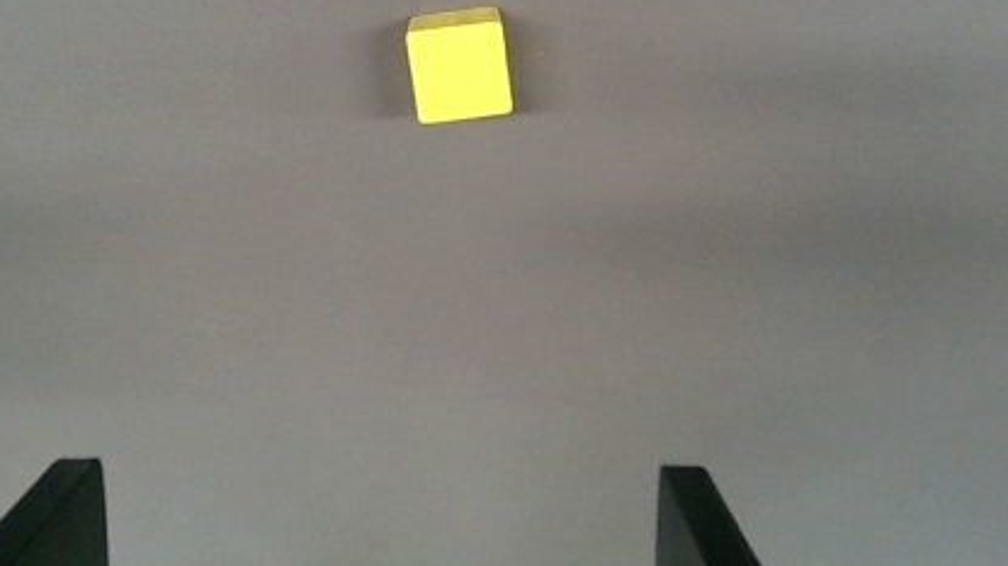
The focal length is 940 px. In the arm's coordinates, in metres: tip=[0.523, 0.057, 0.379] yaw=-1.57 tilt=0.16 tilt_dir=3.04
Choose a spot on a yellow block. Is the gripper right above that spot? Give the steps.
Yellow block: at (460, 71)
Spot straight below the gripper: (435, 84)
Error right in the picture: about 0.013 m
Error up in the picture: about 0.006 m
Picture right, in the arm's axes = (cos(yaw), sin(yaw)) = (cos(-1.57), sin(-1.57)) = (0.001, -1.000)
Picture up, in the arm's axes = (-sin(yaw), cos(yaw)) = (1.000, 0.001)
Move = error right * picture right + error up * picture up = 0.013 * (0.001, -1.000) + 0.006 * (1.000, 0.001) = (0.006, -0.013) m
Target = tip + move = (0.523, 0.057) + (0.006, -0.013) = (0.529, 0.044) m
Length of the move = sqrt(0.006^2 + (-0.013)^2) = 0.014 m
Lined up (within 0.02 m)? 0.014 < 0.02, so yes
